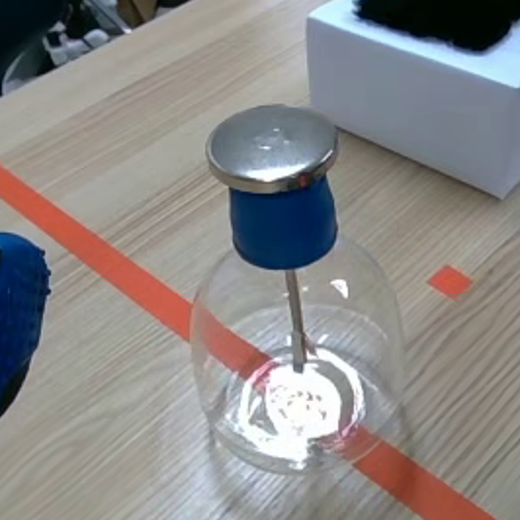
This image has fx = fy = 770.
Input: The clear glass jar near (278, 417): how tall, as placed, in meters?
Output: approx. 0.101 meters
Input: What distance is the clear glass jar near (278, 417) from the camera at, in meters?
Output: approx. 0.309 meters
